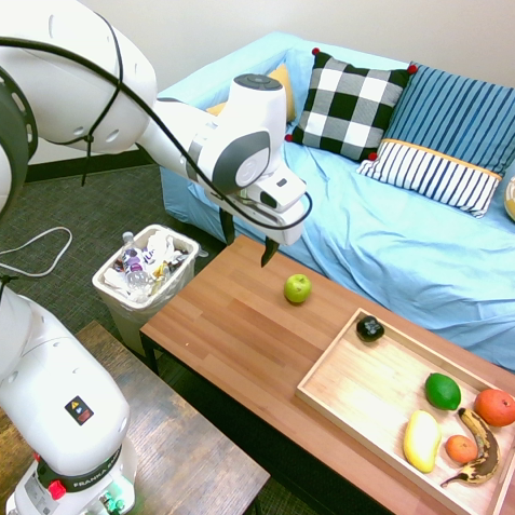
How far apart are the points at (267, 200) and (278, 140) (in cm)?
9.3
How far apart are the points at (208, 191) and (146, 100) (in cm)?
43.5
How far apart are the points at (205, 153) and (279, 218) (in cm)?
19.7
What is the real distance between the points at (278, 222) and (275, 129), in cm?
16.1
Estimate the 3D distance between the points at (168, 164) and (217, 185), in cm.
9.4
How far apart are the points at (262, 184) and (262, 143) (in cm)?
9.8
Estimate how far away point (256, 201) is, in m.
0.726
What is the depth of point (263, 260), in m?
0.813
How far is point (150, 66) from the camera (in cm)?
37.3
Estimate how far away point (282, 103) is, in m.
0.601
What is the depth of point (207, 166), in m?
0.573
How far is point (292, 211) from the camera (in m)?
0.684
